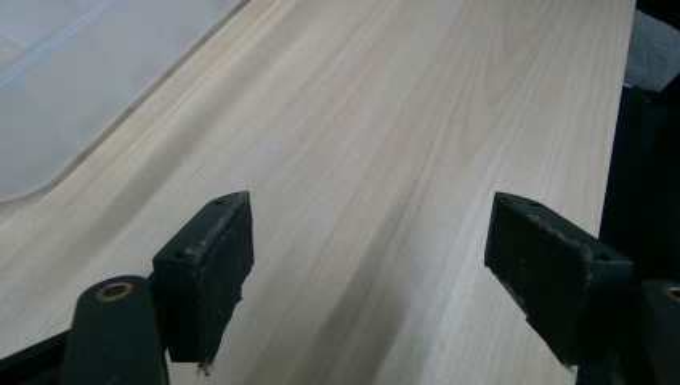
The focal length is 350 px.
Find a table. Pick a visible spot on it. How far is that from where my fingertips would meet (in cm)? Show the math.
Where the fingertips would meet: pixel (369, 215), depth ≈ 11.4 cm
Table: pixel (385, 121), depth ≈ 16.5 cm
Forward = object depth − fingertip depth = 16.5 − 11.4 = 5.1 cm
Right of the fingertips ≈ 1.2 cm
Down from the fingertips ≈ -4.1 cm
Straight-line distance = √(forward² + right² + down²) = √(5.1² + 1.2² + (-4.1)²) = 6.7 cm
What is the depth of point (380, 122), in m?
0.16
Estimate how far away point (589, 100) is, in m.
0.19
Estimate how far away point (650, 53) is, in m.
1.11
